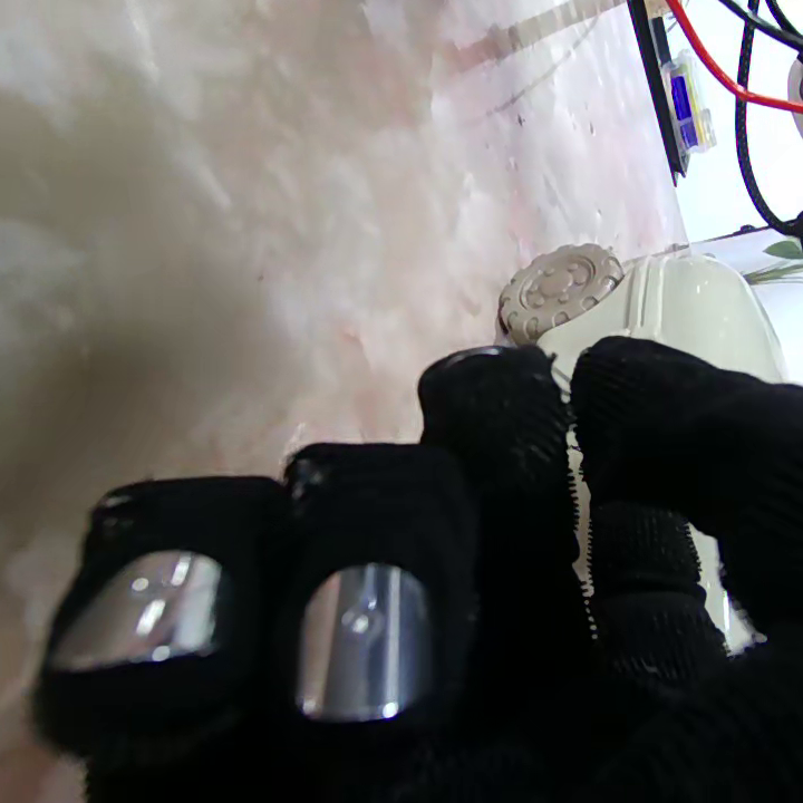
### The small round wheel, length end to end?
around 6.1 centimeters

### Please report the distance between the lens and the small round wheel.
around 26.4 centimeters

